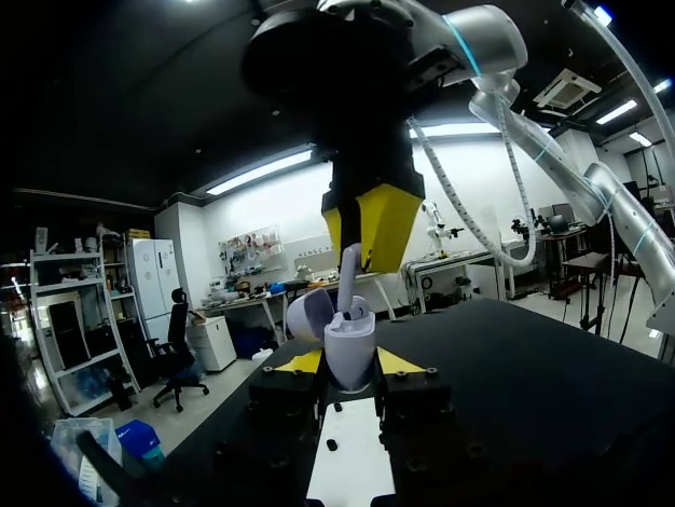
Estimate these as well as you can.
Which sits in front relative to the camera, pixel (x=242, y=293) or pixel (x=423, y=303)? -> pixel (x=423, y=303)
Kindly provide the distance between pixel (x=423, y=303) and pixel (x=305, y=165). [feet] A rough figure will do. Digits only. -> 9
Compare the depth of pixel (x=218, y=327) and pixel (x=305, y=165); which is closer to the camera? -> pixel (x=218, y=327)
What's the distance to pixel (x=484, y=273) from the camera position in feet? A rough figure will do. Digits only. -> 9
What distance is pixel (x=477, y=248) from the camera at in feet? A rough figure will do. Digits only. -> 9
